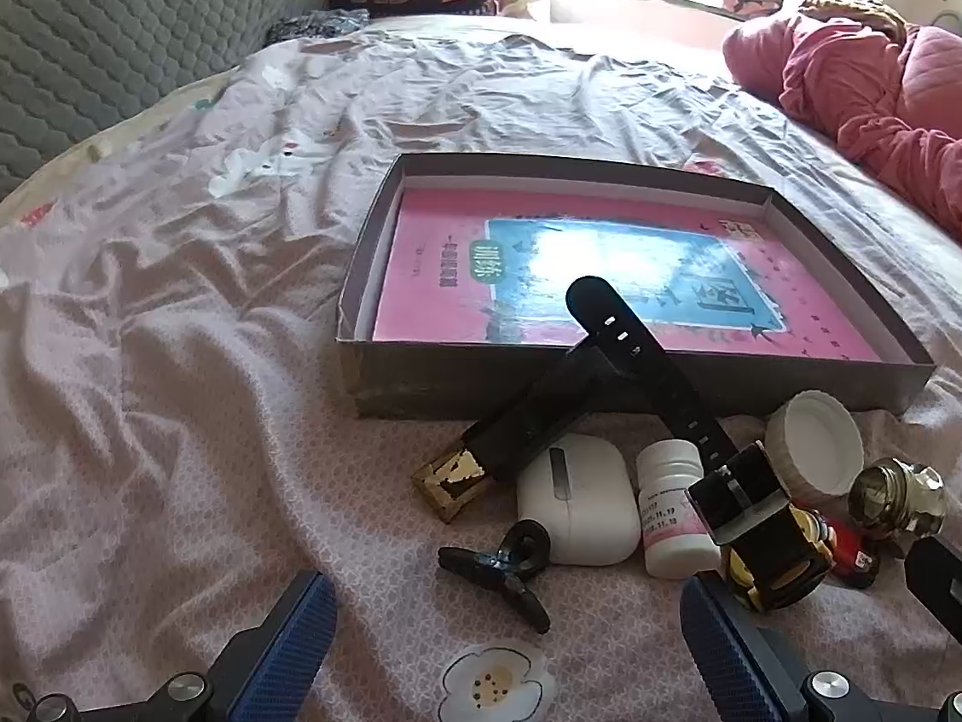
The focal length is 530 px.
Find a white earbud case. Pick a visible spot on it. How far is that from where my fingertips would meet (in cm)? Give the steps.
Where the fingertips would meet: pixel (512, 574), depth ≈ 13.1 cm
White earbud case: pixel (578, 505), depth ≈ 18.0 cm
Ahead = object depth - fingertip depth = 18.0 - 13.1 = 4.9 cm
Right of the fingertips ≈ 2.3 cm
Down from the fingertips ≈ -1.1 cm
Distance = √(ahead² + right² + down²) = √(4.9² + 2.3² + (-1.1)²) = 5.5 cm
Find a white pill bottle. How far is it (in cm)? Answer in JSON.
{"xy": [672, 514], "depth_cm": 17.3}
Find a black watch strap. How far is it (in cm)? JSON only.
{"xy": [634, 356], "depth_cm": 19.3}
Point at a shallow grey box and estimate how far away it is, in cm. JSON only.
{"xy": [437, 394], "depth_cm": 20.5}
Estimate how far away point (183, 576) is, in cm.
15.3
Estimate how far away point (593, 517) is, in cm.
17.7
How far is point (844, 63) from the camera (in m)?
0.65
